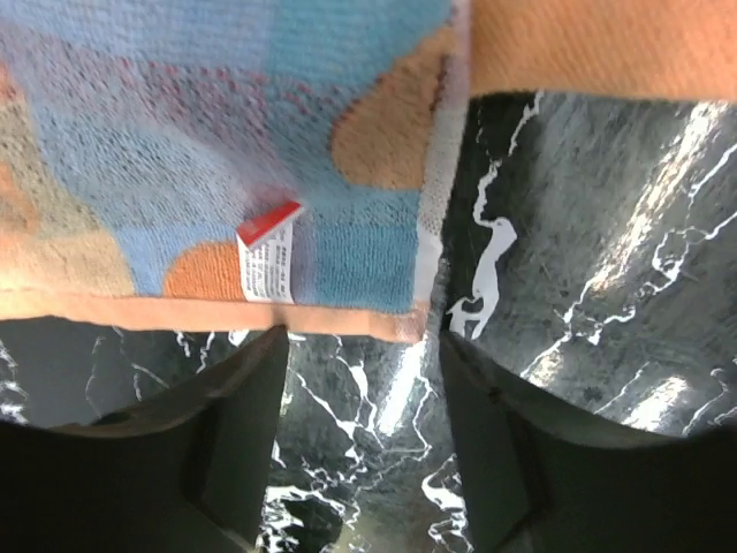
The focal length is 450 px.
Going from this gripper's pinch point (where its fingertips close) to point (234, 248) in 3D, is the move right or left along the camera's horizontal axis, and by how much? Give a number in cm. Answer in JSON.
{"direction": "left", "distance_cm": 3.6}

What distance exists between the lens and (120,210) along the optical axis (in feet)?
0.38

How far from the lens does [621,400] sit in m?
0.16

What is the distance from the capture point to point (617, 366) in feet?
0.50

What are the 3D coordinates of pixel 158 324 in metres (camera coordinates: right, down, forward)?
(-0.070, 0.014, 0.147)

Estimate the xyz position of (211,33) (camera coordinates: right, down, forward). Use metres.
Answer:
(-0.027, -0.042, 0.075)

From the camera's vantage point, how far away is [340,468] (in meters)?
0.21

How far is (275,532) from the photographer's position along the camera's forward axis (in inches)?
10.20

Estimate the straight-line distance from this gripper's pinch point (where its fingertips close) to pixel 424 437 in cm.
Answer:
6.4

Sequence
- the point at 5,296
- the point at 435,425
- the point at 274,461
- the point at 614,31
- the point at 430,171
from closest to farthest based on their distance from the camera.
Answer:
1. the point at 614,31
2. the point at 430,171
3. the point at 5,296
4. the point at 435,425
5. the point at 274,461

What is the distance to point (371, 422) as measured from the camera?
18.3 centimetres

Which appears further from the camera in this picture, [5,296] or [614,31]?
[5,296]

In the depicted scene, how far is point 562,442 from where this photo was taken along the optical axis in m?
0.06

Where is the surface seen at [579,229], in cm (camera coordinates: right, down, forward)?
(5.7, -1.4, 12.1)

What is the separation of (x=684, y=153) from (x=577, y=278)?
41mm

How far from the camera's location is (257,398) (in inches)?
3.93

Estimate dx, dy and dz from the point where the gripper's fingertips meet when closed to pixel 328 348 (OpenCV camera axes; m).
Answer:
(-0.013, 0.005, 0.009)

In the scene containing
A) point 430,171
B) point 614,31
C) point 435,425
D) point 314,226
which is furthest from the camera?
point 435,425

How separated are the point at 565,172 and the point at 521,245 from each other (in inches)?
0.92

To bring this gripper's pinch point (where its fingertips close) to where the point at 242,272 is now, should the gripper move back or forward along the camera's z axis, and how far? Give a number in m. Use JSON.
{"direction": "back", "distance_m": 0.019}

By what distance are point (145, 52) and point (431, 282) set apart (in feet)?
0.28

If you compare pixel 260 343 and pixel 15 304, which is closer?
pixel 260 343

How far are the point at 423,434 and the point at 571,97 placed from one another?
5.39 inches

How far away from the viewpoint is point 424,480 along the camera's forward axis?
0.682 feet

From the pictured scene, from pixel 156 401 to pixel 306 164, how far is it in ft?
0.18

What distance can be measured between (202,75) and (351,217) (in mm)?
47

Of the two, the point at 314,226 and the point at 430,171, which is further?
the point at 314,226
